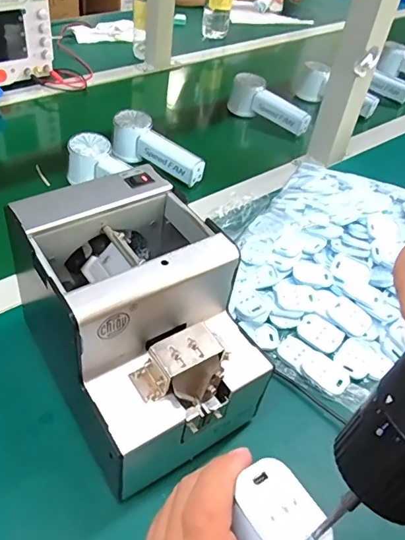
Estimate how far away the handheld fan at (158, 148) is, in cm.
64.0
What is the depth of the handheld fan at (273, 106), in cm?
77.8
